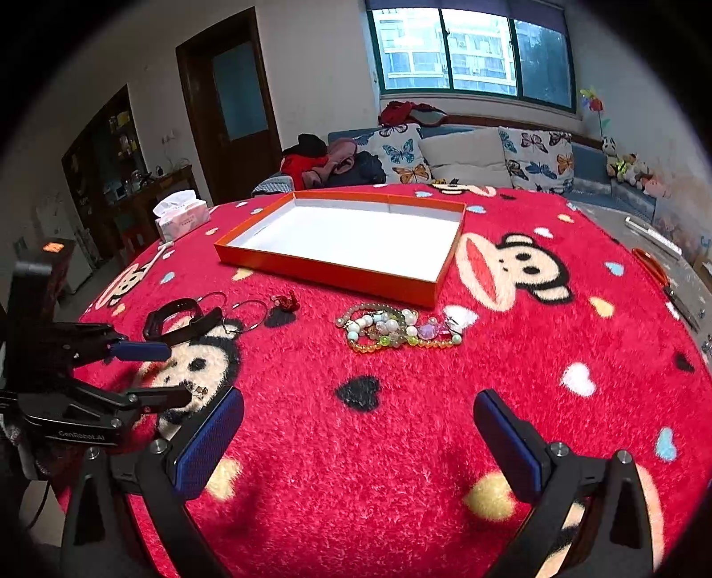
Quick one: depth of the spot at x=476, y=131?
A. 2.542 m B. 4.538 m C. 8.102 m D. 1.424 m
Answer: D
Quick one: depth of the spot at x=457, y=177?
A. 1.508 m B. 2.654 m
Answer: A
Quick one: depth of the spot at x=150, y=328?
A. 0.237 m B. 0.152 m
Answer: A
